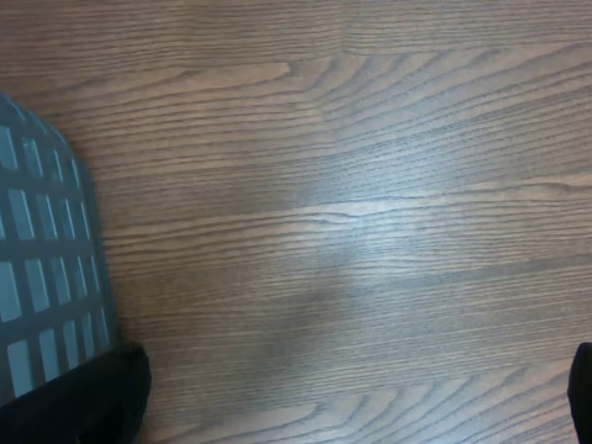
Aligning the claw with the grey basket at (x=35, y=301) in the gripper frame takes 15.8 centimetres to the left and 5.0 centimetres down.
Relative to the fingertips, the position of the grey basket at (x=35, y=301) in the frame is higher.
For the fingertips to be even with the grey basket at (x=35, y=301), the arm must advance 9.0 centimetres.
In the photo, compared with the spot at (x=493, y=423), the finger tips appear higher.
